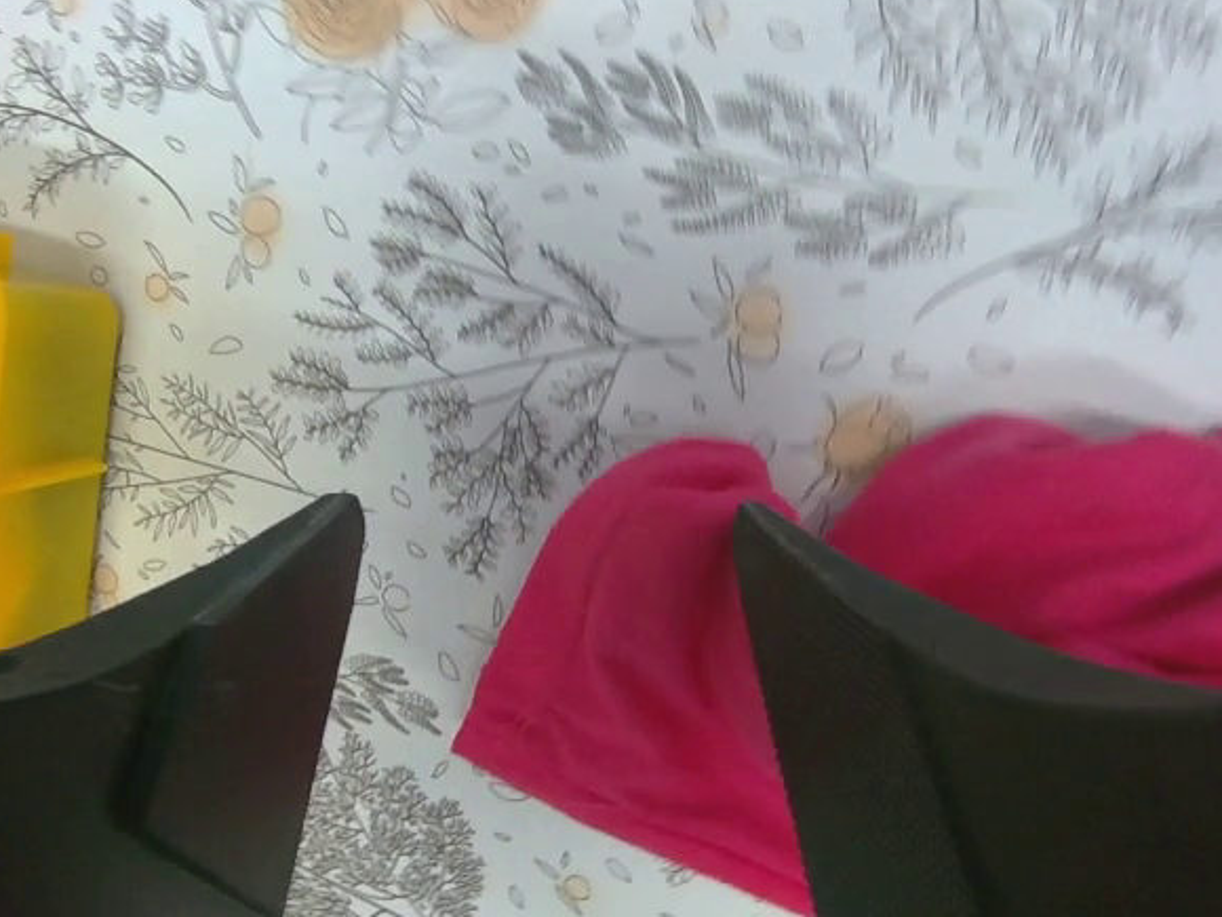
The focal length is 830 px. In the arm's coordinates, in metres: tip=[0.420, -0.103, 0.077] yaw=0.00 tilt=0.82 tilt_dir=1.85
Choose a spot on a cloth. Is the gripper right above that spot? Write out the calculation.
Cloth: pixel (618, 707)
Spot straight below the gripper: (606, 471)
Error right in the picture ≈ 0.005 m
Error up in the picture ≈ -0.056 m
Picture right, in the arm's axes = (cos(yaw), sin(yaw)) = (cos(0.00), sin(0.00)) = (1.000, 0.000)
Picture up, in the arm's axes = (-sin(yaw), cos(yaw)) = (0.000, 1.000)
Move = error right × picture right + error up × picture up = 0.005 × (1.000, 0.000) + (-0.056) × (0.000, 1.000) = (0.005, -0.056) m
New position = tip + move = (0.420, -0.103) + (0.005, -0.056) = (0.425, -0.159) m
Distance to move = √(0.005² + (-0.056)²) = 0.056 m
Lined up (within 0.02 m)? 0.056 ≥ 0.02, so no
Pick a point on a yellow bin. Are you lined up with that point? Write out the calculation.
Yellow bin: pixel (20, 369)
Spot straight below the gripper: (606, 471)
Error right in the picture ≈ -0.149 m
Error up in the picture ≈ 0.024 m
Picture right, in the arm's axes = (cos(yaw), sin(yaw)) = (cos(0.00), sin(0.00)) = (1.000, 0.000)
Picture up, in the arm's axes = (-sin(yaw), cos(yaw)) = (0.000, 1.000)
Move = error right × picture right + error up × picture up = -0.149 × (1.000, 0.000) + 0.024 × (0.000, 1.000) = (-0.149, 0.024) m
New position = tip + move = (0.420, -0.103) + (-0.149, 0.024) = (0.271, -0.079) m
Distance to move = √((-0.149)² + 0.024²) = 0.151 m
Lined up (within 0.02 m)? 0.151 ≥ 0.02, so no
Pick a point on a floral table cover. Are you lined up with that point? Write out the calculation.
Floral table cover: pixel (464, 205)
Spot straight below the gripper: (606, 471)
Error right in the picture ≈ -0.039 m
Error up in the picture ≈ 0.066 m
Picture right, in the arm's axes = (cos(yaw), sin(yaw)) = (cos(0.00), sin(0.00)) = (1.000, 0.000)
Picture up, in the arm's axes = (-sin(yaw), cos(yaw)) = (0.000, 1.000)
Move = error right × picture right + error up × picture up = -0.039 × (1.000, 0.000) + 0.066 × (0.000, 1.000) = (-0.039, 0.066) m
New position = tip + move = (0.420, -0.103) + (-0.039, 0.066) = (0.381, -0.037) m
Distance to move = √((-0.039)² + 0.066²) = 0.077 m
Lined up (within 0.02 m)? 0.077 ≥ 0.02, so no
